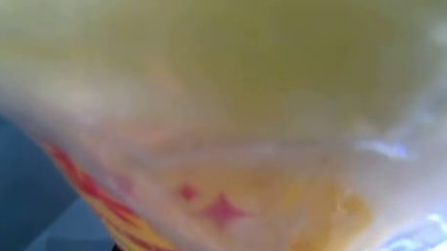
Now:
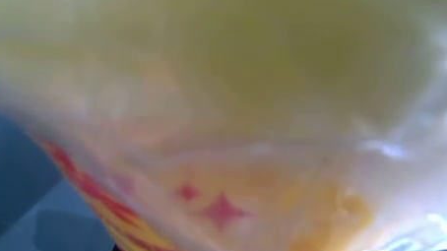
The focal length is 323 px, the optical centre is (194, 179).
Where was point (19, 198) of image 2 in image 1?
[30, 225]
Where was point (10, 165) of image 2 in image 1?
[21, 194]
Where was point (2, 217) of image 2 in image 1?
[15, 243]
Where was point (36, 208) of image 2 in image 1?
[47, 234]
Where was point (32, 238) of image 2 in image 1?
out of view
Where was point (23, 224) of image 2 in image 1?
[34, 250]
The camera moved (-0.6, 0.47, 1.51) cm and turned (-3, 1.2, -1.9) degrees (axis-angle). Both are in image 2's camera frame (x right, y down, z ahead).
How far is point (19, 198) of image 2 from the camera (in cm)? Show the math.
Match in image 1: (30, 225)
Lens distortion: small
With the camera's turn undone = (30, 225) rotated by (3, -1.2, 1.9) degrees = (21, 203)
Parallax in y = 203 - 198 = 5 px, too small to triangulate
Depth: about 22.8 cm
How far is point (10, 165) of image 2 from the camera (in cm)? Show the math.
Match in image 1: (21, 194)
Lens distortion: small
With the camera's turn undone = (21, 194) rotated by (3, -1.2, 1.9) degrees = (12, 171)
Parallax in y = 171 - 165 = 6 px, too small to triangulate
Depth: about 24.1 cm
